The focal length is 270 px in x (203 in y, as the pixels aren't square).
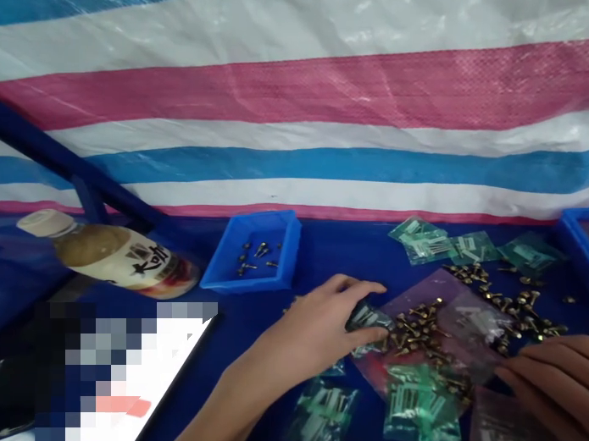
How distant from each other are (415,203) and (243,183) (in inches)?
10.97

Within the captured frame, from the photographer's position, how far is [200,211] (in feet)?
1.76

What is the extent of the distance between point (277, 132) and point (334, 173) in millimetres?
102

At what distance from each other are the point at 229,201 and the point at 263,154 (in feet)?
0.48

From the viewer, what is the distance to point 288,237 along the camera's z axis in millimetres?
365

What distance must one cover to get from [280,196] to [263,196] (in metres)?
0.03

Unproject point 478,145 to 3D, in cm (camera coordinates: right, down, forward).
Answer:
(17.2, -9.4, 21.9)

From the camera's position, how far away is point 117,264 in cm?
33.1

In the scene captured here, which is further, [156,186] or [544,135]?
[156,186]

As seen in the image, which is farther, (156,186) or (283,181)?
(156,186)

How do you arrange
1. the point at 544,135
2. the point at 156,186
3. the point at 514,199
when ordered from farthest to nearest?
the point at 156,186, the point at 514,199, the point at 544,135

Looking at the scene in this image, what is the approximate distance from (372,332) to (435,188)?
0.803ft

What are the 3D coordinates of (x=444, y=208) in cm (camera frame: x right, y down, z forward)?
(21.5, -2.4, 34.7)

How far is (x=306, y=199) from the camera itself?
441 mm

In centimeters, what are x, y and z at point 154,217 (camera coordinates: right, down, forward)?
(-24.8, -0.7, 57.3)

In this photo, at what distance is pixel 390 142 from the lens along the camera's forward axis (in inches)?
10.74

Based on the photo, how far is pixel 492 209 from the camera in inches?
12.35

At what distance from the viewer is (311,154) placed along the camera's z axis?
1.176ft

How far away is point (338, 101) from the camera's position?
0.778ft

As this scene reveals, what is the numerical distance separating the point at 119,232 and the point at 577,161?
487 millimetres

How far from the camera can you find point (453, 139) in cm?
22.2

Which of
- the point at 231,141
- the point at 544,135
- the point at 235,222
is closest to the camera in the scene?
the point at 544,135

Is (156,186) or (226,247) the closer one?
(226,247)
